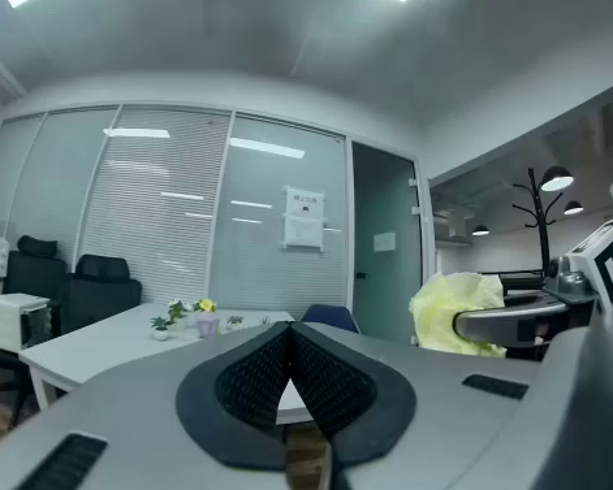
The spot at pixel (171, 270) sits 1208 mm from the camera.
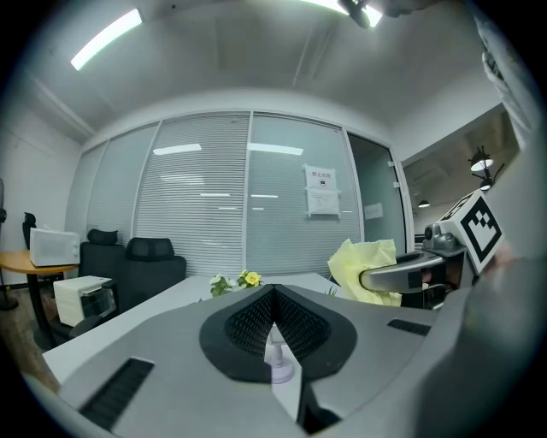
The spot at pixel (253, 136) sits 1141 mm from the camera.
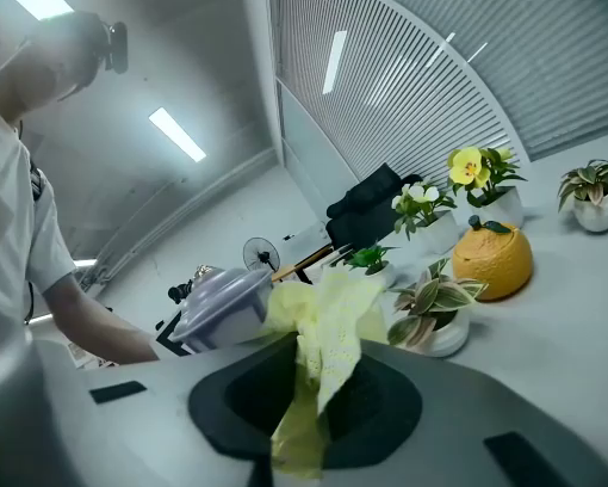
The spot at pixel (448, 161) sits 228 mm from the camera.
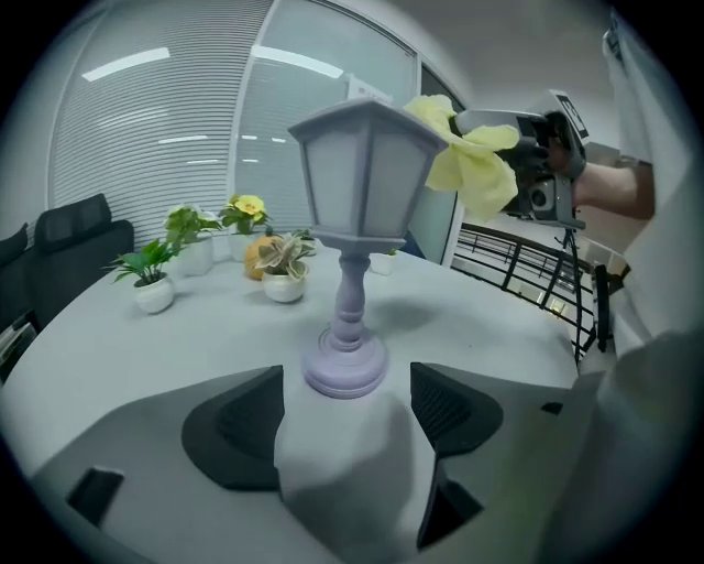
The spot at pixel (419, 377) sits 76 mm from the camera.
